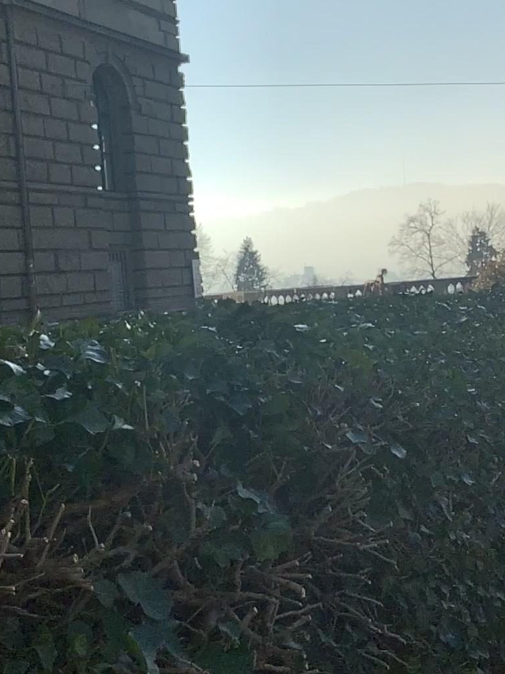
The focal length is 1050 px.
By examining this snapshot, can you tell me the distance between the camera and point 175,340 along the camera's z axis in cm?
185

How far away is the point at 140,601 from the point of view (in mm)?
1449

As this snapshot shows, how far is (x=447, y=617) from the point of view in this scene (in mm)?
2693

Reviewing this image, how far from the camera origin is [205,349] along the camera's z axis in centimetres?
190

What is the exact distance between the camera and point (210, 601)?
1.69 m

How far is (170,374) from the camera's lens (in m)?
1.72

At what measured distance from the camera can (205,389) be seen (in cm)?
182

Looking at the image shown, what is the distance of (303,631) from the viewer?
1932 millimetres

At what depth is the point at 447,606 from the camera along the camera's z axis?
8.81ft
